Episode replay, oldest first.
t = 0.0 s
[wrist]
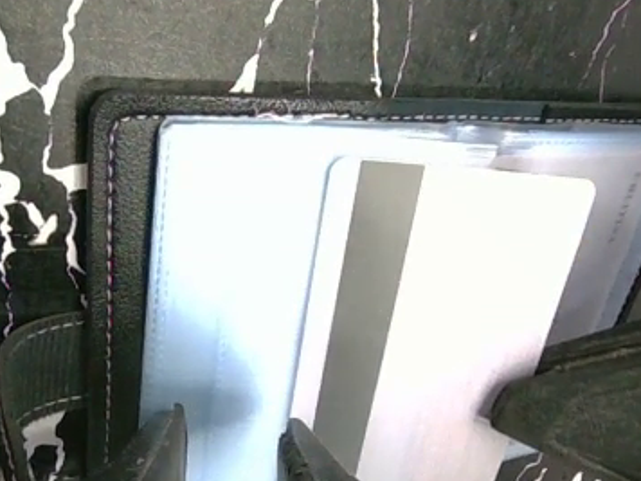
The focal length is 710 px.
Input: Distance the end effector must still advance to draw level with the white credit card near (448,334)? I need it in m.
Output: 0.020 m.
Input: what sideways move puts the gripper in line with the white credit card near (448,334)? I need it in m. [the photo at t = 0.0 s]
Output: 0.048 m to the right.
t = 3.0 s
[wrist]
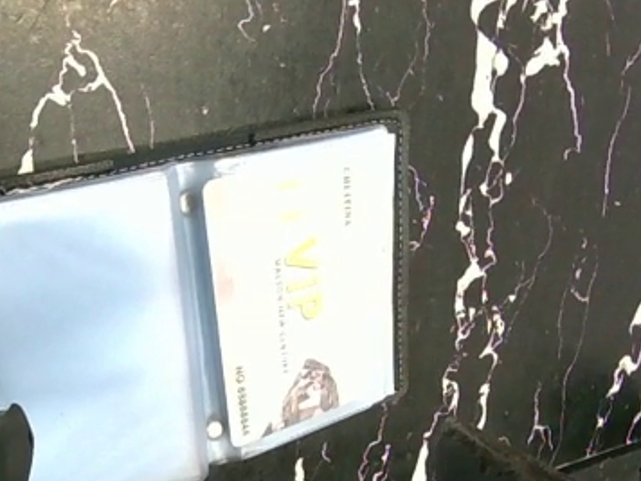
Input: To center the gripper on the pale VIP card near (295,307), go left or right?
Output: Right.
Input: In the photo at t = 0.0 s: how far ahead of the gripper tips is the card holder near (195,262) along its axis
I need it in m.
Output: 0.016 m.
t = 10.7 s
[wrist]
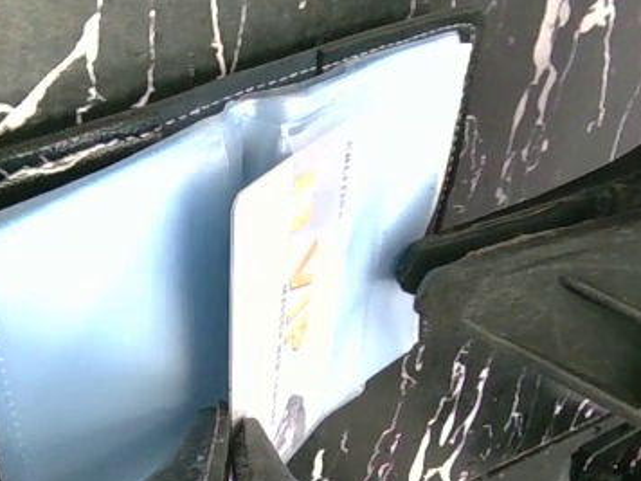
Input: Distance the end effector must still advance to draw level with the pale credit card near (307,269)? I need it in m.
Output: 0.028 m.
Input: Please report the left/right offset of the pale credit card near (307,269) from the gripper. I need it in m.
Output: 0.016 m to the right.
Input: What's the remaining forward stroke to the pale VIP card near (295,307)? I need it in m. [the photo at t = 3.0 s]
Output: 0.067 m.
